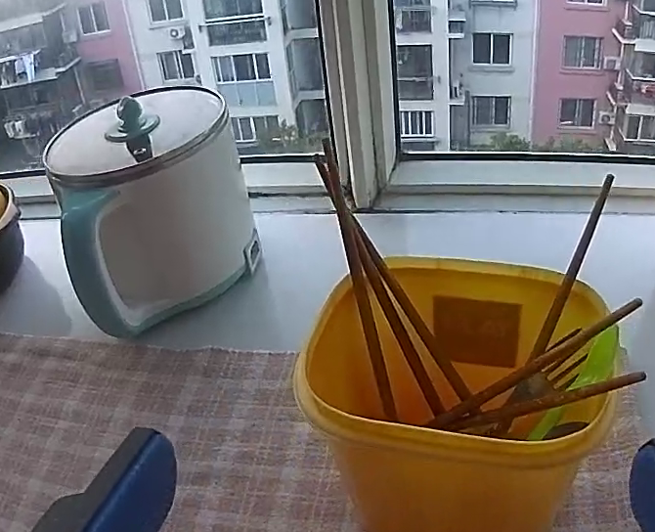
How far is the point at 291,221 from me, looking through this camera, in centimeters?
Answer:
61.8 centimeters
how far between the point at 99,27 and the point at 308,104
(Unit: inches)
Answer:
10.2 inches
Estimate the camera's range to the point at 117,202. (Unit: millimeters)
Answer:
434 millimeters
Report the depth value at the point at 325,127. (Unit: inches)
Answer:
25.3 inches
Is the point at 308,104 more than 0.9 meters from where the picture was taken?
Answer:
No
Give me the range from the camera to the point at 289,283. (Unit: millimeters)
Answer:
543 millimeters
